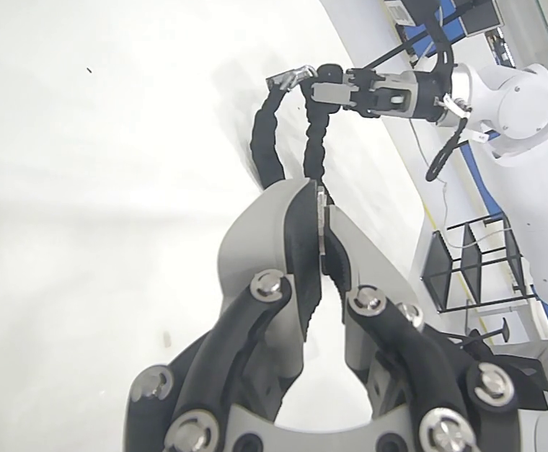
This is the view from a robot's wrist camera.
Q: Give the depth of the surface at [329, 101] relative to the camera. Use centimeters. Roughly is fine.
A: 37 cm
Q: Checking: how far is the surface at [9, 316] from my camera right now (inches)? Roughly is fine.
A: 8 in
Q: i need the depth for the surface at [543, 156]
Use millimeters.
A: 369 mm
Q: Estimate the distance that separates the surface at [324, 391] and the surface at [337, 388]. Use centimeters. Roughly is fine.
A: 3 cm
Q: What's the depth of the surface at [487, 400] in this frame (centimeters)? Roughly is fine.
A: 7 cm
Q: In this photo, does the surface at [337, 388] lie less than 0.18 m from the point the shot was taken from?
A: No
